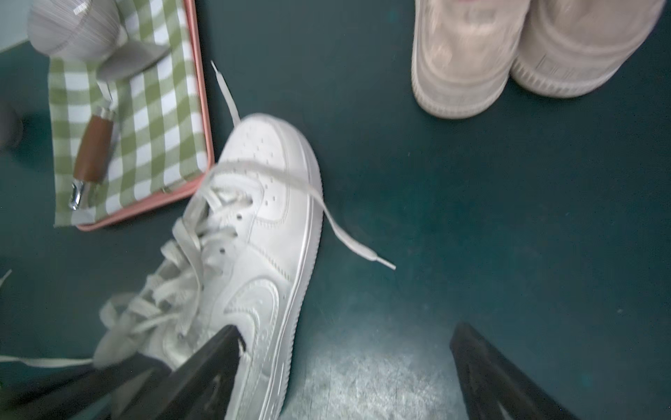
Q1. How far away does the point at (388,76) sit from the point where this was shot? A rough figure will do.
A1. About 0.25m.

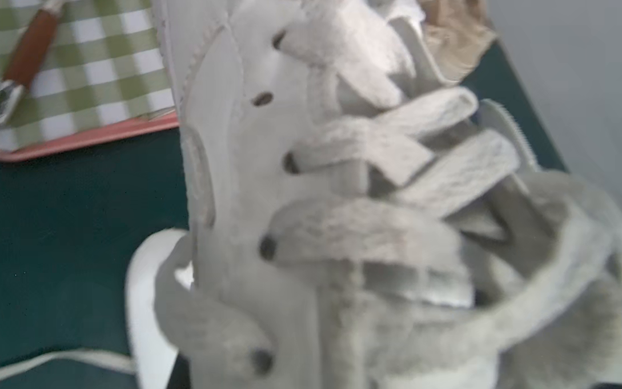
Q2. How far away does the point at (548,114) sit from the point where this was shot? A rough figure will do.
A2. About 0.69m.

